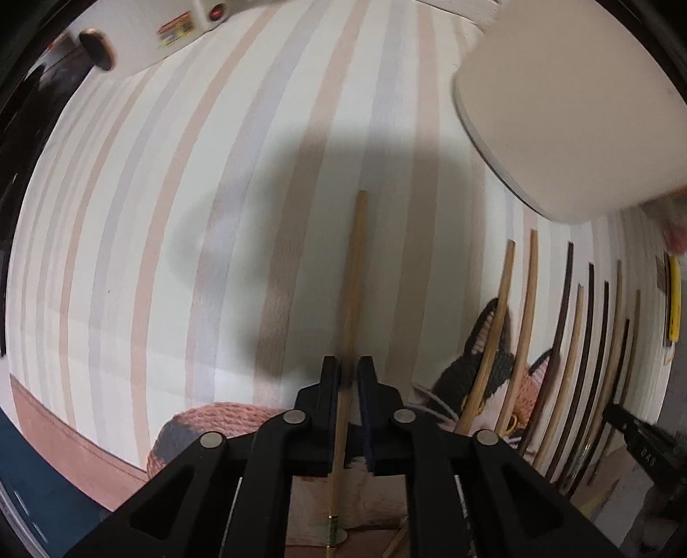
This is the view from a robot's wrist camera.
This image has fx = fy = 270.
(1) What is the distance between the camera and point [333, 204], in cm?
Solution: 11.3 cm
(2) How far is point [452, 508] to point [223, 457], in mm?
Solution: 57 mm
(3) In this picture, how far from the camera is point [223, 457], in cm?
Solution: 5.3 cm
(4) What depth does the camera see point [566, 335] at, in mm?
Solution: 124 mm
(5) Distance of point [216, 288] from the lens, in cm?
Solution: 10.4 cm
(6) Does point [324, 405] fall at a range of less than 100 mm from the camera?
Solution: yes
